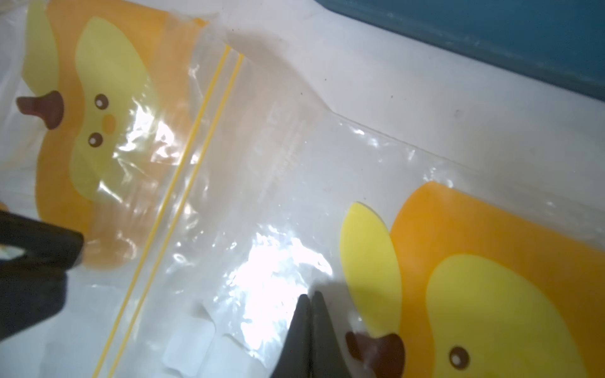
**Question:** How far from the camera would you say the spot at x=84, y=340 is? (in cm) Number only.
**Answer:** 12.2

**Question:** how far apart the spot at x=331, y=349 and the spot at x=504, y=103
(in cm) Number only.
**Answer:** 11.7

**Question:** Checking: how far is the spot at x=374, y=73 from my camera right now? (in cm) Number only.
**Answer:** 10.9

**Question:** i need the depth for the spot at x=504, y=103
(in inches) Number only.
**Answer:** 3.7

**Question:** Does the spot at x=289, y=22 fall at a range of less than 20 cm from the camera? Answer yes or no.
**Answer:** Yes.

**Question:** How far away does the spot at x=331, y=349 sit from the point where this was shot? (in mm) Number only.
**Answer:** 65

